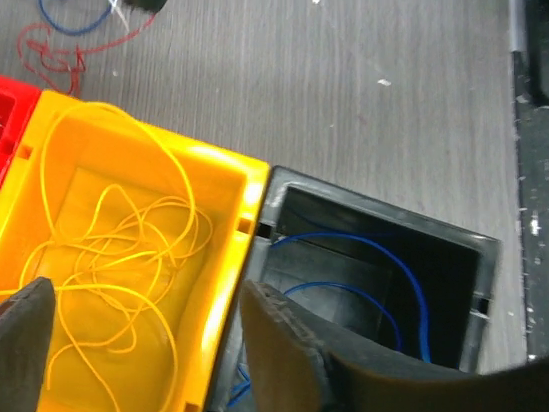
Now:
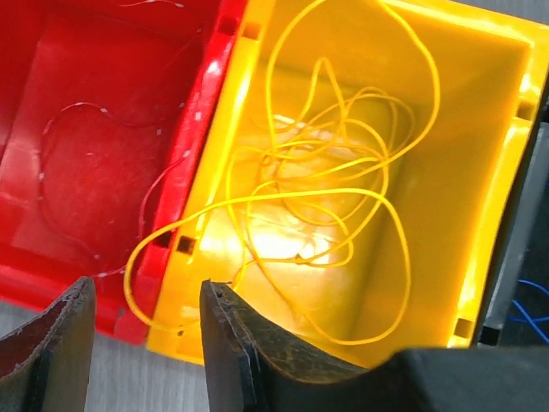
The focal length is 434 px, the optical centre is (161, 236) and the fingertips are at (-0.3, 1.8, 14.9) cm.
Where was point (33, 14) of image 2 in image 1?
out of view
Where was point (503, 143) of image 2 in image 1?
[227, 253]
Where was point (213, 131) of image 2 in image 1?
out of view
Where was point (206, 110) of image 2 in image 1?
out of view
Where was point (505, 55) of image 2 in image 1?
[237, 180]
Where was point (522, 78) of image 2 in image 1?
[241, 200]
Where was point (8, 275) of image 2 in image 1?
out of view
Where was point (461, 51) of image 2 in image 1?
[211, 175]
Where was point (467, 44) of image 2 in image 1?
[212, 170]
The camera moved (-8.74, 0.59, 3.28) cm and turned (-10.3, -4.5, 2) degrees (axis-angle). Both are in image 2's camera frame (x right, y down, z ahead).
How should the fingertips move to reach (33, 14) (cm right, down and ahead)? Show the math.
Match in image 1: out of view, so can't triangulate
Estimated depth ~ 23.4 cm
Right of the camera ~ -7.0 cm
Down from the camera ~ -12.1 cm
From the fingertips = (right, down, depth) - fingertips = (-7.0, -12.1, 23.4) - (-0.3, 1.8, 14.9) = (-6.7, -13.9, 8.5) cm
Would closing now pinch that exact spot? no
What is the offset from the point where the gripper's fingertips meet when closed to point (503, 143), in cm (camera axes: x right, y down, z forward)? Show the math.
Match in image 1: (227, 253)
Lens distortion: small
Without the rotation = (227, 253) rotated by (10.3, 4.5, -2) degrees = (262, 171)
Disparity in x = 262 - 503 = -241 px
Pixels from centre = 262 - 161 = 101 px
Depth = (focal length * move right - pixels from centre * move ahead) / disparity = (434 * (-8.74) - 101 * 3.28) / (-241) = (-3793.16 - 331.28) / (-241) = -4124.44 / (-241) = 17.1 cm
Right of the camera ~ 13.7 cm
Down from the camera ~ -3.7 cm
From the fingertips = (right, down, depth) - fingertips = (13.7, -3.7, 17.1) - (-0.3, 1.8, 14.9) = (14.0, -5.5, 2.2) cm
Would closing now pinch that exact spot? no
